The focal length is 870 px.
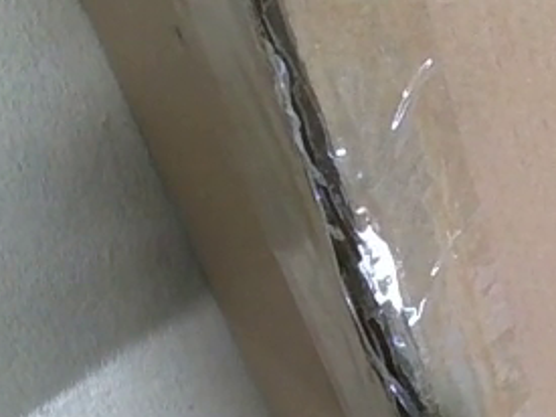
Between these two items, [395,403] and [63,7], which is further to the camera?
[63,7]

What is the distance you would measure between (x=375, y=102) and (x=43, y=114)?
0.219ft

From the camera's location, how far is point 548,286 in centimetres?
14.9

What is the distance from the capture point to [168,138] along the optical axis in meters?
0.16

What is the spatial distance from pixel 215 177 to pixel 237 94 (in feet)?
0.09

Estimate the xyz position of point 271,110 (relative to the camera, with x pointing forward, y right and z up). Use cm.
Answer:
(11.9, 0.0, 1.3)

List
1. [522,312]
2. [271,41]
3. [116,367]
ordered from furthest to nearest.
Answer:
1. [116,367]
2. [522,312]
3. [271,41]

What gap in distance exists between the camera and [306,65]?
0.12 meters

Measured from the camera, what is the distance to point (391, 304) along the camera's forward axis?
0.423ft

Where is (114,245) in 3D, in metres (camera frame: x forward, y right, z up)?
(0.172, -0.030, -0.008)

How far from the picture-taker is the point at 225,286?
17.5 centimetres

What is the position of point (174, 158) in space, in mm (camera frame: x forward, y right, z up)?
(162, -18, 8)

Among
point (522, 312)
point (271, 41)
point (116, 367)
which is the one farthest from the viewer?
point (116, 367)

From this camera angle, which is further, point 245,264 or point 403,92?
point 245,264

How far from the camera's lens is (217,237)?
0.16 m

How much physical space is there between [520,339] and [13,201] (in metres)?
0.09

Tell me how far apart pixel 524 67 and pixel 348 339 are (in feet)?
0.17

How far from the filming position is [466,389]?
139mm

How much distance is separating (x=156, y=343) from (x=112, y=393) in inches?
0.52

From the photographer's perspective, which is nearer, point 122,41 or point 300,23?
point 300,23

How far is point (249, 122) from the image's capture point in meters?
0.13

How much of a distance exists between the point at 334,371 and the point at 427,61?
0.176 feet

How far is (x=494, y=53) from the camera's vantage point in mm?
134
